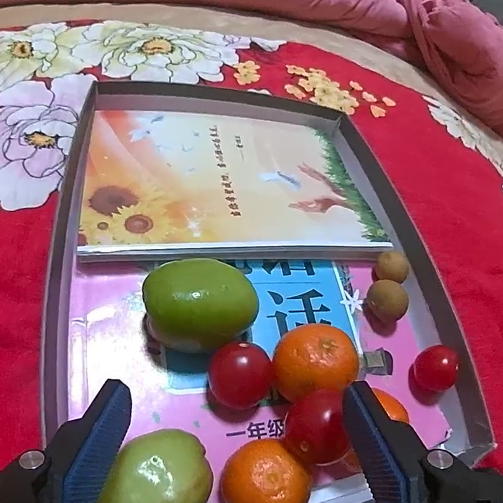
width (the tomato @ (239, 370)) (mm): 29
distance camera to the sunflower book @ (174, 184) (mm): 224
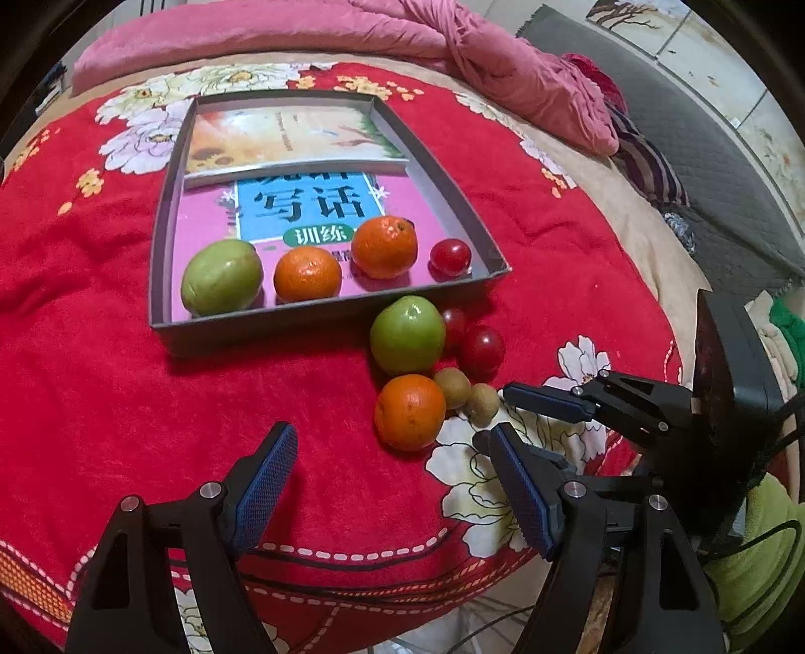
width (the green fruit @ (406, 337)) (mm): 41
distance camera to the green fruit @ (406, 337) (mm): 158
